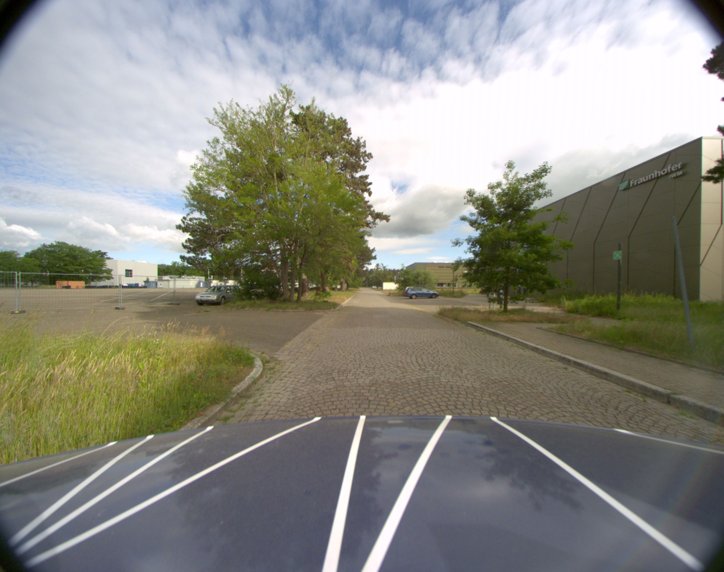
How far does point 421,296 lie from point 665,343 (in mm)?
27499

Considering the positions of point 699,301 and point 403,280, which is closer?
point 699,301

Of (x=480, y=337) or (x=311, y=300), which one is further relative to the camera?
(x=311, y=300)

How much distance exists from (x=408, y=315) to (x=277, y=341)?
28.4 feet

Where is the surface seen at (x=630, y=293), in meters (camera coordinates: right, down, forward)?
(17.13, 0.27, 16.34)

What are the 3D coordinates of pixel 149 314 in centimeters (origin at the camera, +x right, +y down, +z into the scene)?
(-1148, 137, 1365)

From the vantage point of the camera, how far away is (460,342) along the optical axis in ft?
25.1

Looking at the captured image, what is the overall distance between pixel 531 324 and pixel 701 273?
13679mm

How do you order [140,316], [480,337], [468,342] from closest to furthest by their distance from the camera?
[468,342]
[480,337]
[140,316]

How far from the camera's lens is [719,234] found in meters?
14.5

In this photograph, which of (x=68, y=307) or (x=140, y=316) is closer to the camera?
(x=140, y=316)

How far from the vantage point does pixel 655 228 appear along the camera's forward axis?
16908 millimetres

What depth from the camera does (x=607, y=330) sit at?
24.5ft

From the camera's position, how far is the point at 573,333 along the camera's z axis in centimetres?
777

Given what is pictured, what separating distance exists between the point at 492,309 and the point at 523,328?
29.4ft

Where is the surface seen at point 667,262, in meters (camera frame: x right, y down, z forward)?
(19.30, -1.65, 16.11)

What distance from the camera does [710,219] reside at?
48.0 ft

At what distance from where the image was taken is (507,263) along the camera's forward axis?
425 inches

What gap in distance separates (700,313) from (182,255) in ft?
103

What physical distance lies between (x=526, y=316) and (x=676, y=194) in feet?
47.8

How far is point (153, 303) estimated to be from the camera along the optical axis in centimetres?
2027

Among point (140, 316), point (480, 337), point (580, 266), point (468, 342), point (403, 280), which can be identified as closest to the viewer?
point (468, 342)

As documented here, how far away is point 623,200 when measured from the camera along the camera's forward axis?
747 inches
